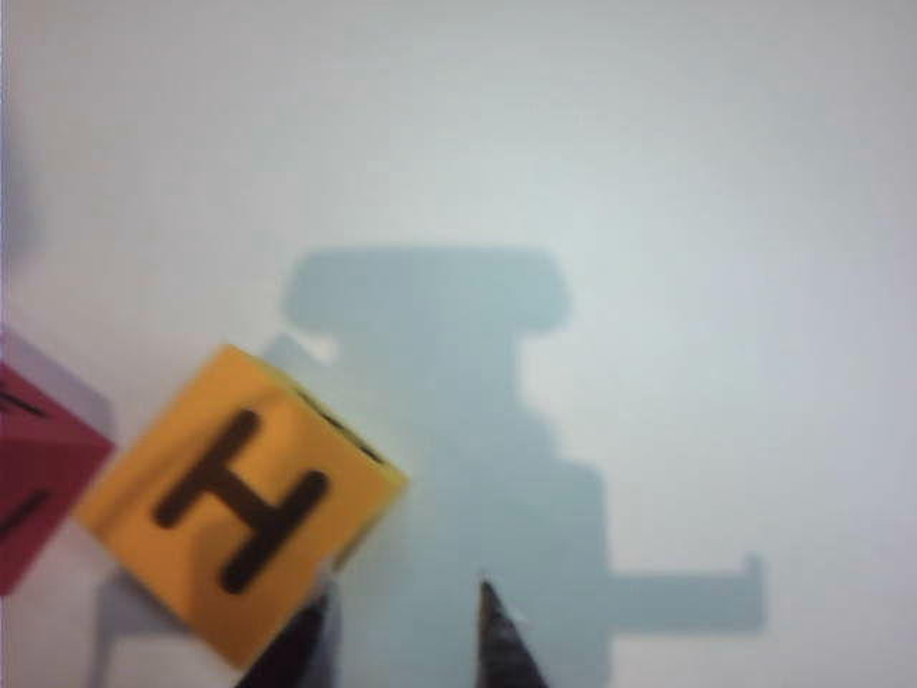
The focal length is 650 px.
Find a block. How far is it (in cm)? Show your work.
Pixel: (247, 488)
Edge pixels: (152, 425), (318, 570)
Apparent size = √((318 - 152)² + (570 - 425)²) = 220 px
Real size ≈ 4.9 cm
Depth = focal length × real size / apparent size = 650 × 4.9 / 220 = 14.5 cm
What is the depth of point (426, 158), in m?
0.208
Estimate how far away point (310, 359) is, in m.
0.197
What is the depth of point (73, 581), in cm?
18.5
